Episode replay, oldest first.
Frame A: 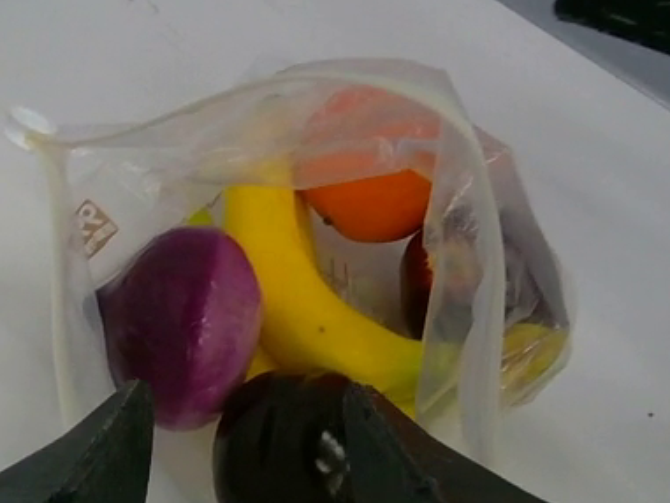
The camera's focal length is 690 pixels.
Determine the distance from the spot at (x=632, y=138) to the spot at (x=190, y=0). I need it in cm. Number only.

32.3

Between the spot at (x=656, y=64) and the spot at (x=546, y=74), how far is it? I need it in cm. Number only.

11.3

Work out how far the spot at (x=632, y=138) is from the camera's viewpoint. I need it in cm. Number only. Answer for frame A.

51.6

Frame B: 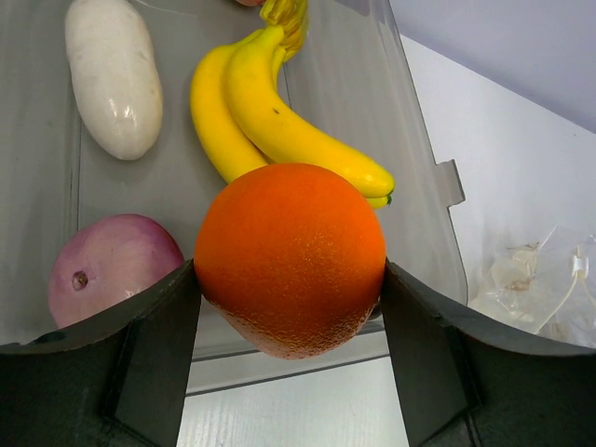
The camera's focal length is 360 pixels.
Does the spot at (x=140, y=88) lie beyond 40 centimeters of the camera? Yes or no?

no

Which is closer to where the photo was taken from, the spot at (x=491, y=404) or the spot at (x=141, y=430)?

spot at (x=491, y=404)

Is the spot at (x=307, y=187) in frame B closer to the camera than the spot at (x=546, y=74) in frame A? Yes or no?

yes

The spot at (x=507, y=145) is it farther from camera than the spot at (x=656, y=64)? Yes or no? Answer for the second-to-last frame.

no

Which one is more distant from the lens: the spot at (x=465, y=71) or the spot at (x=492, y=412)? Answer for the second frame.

spot at (x=465, y=71)

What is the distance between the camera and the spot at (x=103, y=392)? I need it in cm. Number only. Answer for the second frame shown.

7.0

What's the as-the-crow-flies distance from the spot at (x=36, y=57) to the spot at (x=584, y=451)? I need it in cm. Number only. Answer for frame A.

38.0

